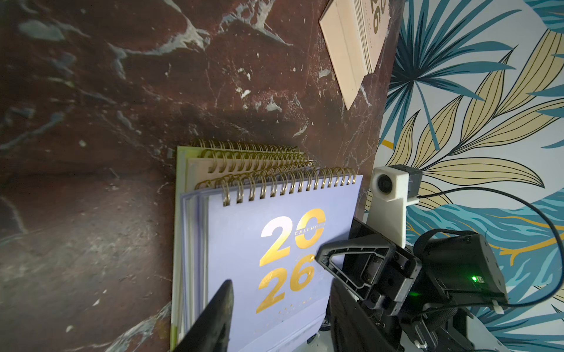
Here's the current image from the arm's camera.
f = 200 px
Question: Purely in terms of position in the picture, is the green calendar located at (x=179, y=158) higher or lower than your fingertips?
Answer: Higher.

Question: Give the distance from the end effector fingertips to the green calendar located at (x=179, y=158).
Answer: 4.1 inches.

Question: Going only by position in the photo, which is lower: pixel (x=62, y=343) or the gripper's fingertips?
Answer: Pixel (x=62, y=343).

